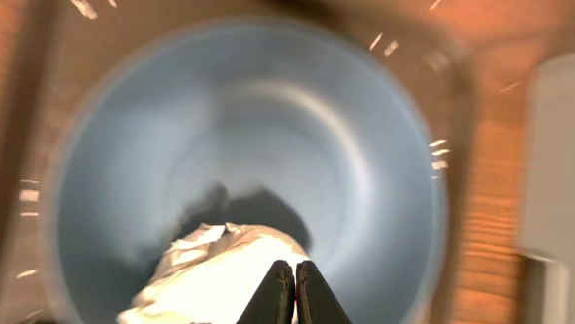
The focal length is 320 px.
What's the as-the-crow-flies distance from point (321, 237) to point (430, 52), in centimetres? A rough figure will do. Number only. 17
What's the as-the-crow-flies distance from point (116, 116) to point (33, 291), in centimetres? A rough figure will do. Number only. 11
What's the as-the-crow-flies distance from point (435, 153) to point (567, 55), in centimetres? A rough figure will do. Number only. 15
Find out if point (430, 52) is farther than 11 centimetres from the camera
True or false? true
